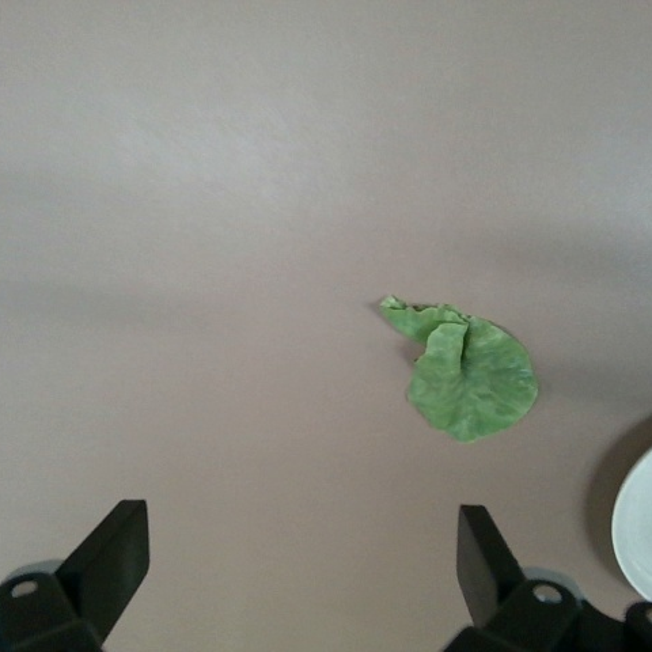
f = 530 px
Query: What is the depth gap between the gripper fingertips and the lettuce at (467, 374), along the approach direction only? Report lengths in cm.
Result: The gripper's remaining advance to be level with the lettuce at (467, 374) is 27.8 cm.
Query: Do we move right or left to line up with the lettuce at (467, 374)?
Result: The lettuce at (467, 374) is positioned to the gripper's right.
